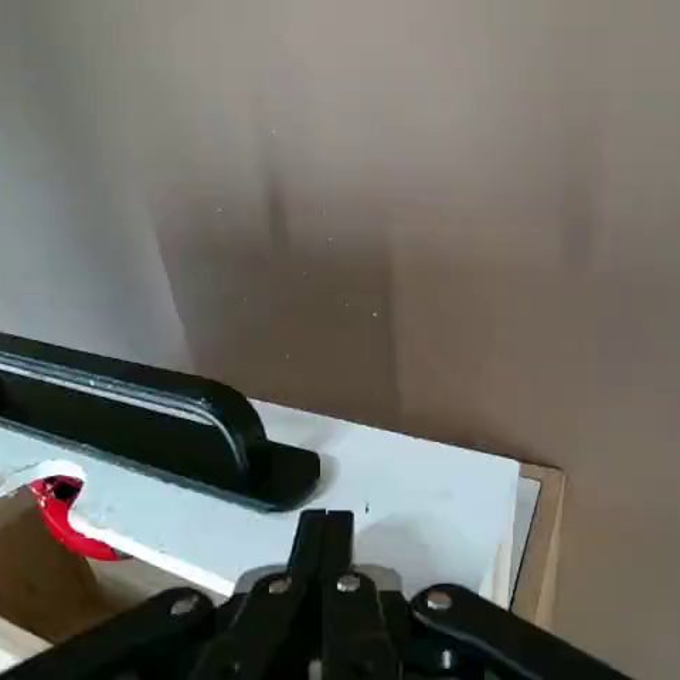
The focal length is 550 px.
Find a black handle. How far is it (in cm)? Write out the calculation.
Location: (105, 411)
Endpoints: (116, 463), (148, 366)
Size in the image = sqrt((148 - 116)^2 + (463 - 366)^2) = 102 px
Actual size: about 3.7 cm
Distance from the camera = focal length * actual size / size in the image = 550 * 3.7 / 102 = 20.0 cm
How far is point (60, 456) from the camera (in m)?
0.209
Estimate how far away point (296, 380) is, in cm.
39.0
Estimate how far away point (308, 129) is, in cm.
29.1
